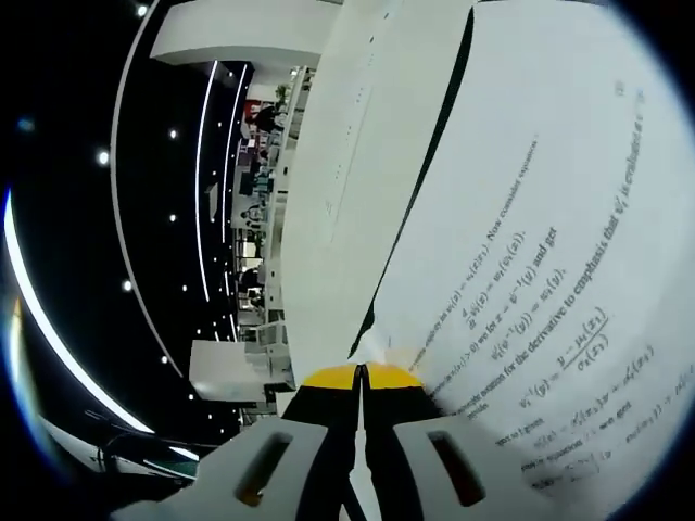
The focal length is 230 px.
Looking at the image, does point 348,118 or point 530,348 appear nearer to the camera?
point 530,348

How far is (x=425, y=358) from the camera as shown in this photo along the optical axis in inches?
3.34

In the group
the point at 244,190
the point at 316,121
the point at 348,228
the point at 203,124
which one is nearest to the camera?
the point at 348,228

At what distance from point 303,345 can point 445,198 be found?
39.1 cm

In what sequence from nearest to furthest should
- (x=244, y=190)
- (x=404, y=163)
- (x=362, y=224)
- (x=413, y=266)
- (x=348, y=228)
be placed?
1. (x=413, y=266)
2. (x=404, y=163)
3. (x=362, y=224)
4. (x=348, y=228)
5. (x=244, y=190)

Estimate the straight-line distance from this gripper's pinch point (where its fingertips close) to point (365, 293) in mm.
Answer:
57

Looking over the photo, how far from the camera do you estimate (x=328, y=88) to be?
326mm

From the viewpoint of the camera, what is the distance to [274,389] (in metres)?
3.760

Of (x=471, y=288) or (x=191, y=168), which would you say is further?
(x=191, y=168)

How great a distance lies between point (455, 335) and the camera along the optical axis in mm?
70

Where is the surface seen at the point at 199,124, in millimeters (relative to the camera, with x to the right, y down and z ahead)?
(-3160, -2825, 3119)

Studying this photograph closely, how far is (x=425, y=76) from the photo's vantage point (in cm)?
9.5

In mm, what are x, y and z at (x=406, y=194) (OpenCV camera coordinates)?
(27, -38, 118)

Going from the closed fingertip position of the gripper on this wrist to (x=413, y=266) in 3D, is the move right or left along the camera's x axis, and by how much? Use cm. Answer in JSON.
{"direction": "right", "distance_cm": 2.0}

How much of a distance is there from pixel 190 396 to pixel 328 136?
515.2cm

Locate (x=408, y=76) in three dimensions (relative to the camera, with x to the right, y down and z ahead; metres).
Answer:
(0.034, -0.124, 0.110)

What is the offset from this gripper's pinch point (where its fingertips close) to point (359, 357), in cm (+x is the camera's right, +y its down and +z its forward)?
(-0.2, 0.0, 1.8)

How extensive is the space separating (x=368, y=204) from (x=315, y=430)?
0.145 m

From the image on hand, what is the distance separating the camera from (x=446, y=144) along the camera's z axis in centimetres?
7.7

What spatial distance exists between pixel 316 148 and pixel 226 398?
5.093m

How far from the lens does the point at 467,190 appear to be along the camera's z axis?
6.7cm

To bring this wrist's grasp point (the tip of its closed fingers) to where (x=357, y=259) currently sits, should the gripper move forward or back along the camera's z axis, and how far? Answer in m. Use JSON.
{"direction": "forward", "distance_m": 0.054}

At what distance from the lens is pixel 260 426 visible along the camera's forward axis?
51 millimetres

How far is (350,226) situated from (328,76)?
381mm

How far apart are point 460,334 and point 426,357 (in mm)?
23

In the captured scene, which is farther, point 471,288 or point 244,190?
point 244,190

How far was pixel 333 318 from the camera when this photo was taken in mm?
233
